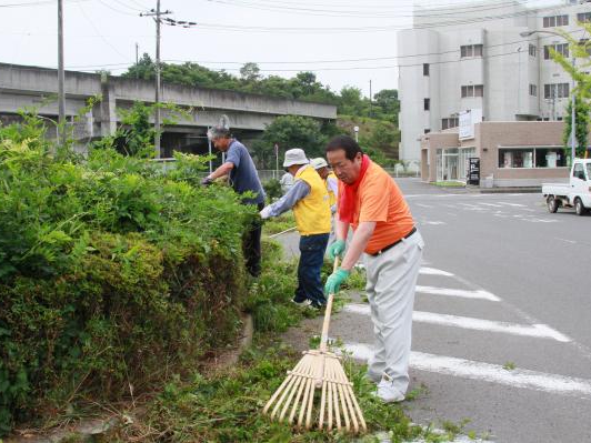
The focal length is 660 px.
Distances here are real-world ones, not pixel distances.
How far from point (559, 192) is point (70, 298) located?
2372 cm

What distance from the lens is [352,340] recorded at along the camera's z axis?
6.49m

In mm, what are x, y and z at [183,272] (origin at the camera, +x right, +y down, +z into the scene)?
(-738, 338, 4370)

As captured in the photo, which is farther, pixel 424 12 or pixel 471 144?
pixel 424 12

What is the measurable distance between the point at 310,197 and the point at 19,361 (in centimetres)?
436

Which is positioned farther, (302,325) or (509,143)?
(509,143)

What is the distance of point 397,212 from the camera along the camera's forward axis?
483cm

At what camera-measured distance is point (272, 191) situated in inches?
1070

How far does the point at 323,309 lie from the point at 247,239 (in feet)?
4.14

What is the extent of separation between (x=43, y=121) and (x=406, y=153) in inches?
2801

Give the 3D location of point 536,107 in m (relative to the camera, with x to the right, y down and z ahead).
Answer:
(24.31, -11.57, 67.52)

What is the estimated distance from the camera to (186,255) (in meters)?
4.32

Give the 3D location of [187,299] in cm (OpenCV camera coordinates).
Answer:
(-71, 51, 435)

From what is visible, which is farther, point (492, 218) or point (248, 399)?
point (492, 218)

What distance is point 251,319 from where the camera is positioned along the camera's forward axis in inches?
243

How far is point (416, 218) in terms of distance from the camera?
77.2 ft

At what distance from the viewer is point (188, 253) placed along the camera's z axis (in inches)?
171

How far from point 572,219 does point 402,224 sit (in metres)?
18.5

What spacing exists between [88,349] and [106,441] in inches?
20.3

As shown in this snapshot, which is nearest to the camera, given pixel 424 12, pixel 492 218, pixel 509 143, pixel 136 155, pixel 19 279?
pixel 19 279

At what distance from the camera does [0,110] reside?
3236 centimetres

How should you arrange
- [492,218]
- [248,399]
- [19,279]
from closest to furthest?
[19,279], [248,399], [492,218]

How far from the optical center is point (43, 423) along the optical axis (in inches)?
134
